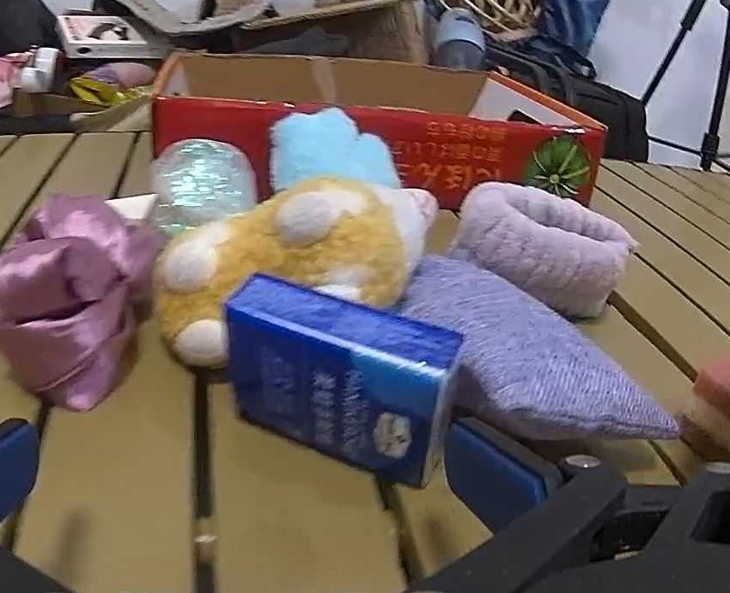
From the lens, pixel [181, 554] is about 17.0 cm away.
From the viewpoint of this photo, pixel [634, 399] is 19.7 cm away.
The camera sees pixel [504, 376] at a depth of 19.1 cm.
From the viewpoint of this photo, pixel [499, 84] is 61.7 cm away.
Relative to the camera, pixel [79, 15] sits at a depth of 77.6 cm.
Going straight from pixel [456, 89] to pixel [477, 107] covers 2.9 cm.
